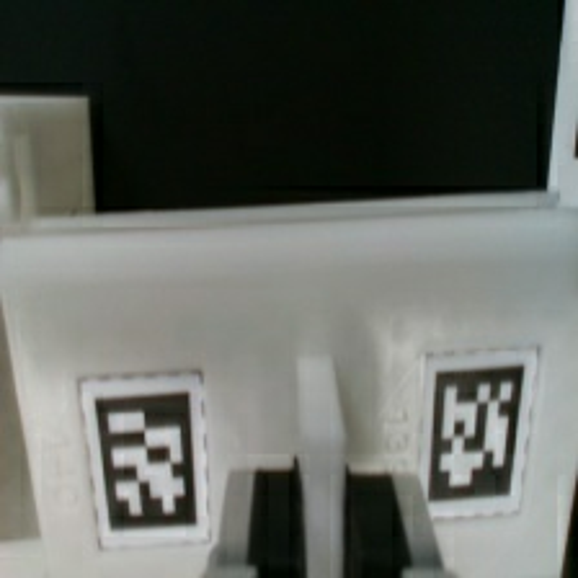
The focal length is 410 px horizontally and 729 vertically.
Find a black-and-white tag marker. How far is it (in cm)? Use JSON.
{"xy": [148, 445], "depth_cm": 11.7}
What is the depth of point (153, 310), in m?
0.109
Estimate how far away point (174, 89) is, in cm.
13.7
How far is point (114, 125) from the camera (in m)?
0.135
